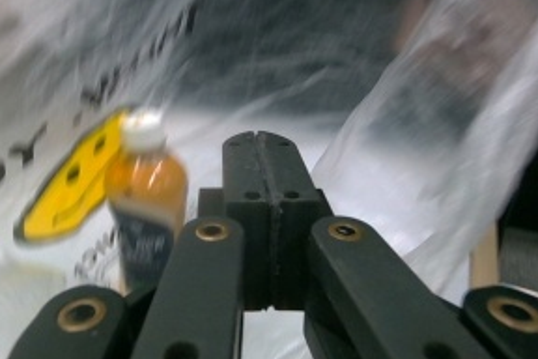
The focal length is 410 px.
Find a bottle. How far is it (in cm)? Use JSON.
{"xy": [146, 186], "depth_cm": 27.4}
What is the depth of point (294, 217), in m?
0.08
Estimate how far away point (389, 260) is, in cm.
6.4
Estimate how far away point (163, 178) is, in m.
0.28
